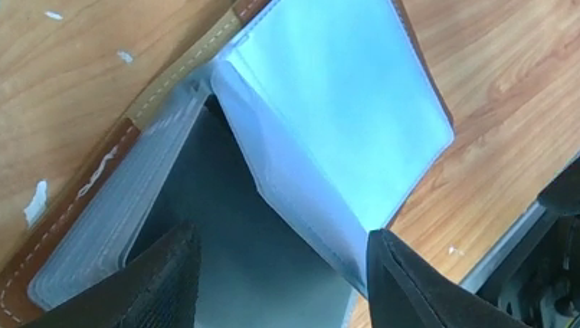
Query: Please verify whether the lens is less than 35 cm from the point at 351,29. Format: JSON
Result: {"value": true}
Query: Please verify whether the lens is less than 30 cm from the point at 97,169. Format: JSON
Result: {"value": true}
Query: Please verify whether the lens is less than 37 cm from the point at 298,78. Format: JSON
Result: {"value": true}
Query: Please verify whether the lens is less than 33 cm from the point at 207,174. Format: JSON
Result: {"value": true}
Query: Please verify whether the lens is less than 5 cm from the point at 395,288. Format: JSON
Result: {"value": false}
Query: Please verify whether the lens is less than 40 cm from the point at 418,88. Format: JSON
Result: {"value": true}
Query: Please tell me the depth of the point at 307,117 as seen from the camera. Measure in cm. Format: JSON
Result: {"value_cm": 18.4}
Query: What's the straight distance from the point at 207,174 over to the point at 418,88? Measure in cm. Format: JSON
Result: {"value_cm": 8.7}
